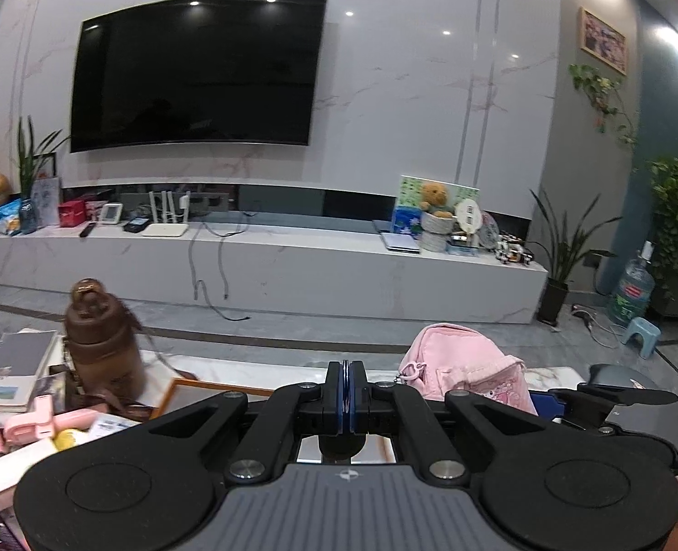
Looking at this photo, what's the depth of the brown bottle at (102, 344)? No need to be exact.
Answer: ~0.3 metres.
Please tell me the depth of the spot at (376, 10) as seen from the camera. No need to be exact.
Answer: ~1.2 metres.
Find the distance between the spot at (525, 272) and the camera. No need to be exact.
Answer: ~1.4 metres.
Report the depth value at the grey bin at (620, 376). No need to be exact.
Answer: ~0.5 metres.
quick q: the spot at (268, 207) farther from cam than the spot at (74, 400)? Return a boolean.
Answer: True
I need to know: is the spot at (274, 274) over 2 metres from the camera? Return a boolean.
Answer: False
How far off is the spot at (497, 331) from whoever took this picture? No need to be exact.
Answer: ~1.5 metres.
Depth to the spot at (199, 143), please. No need to be exact.
Answer: ~1.4 metres.
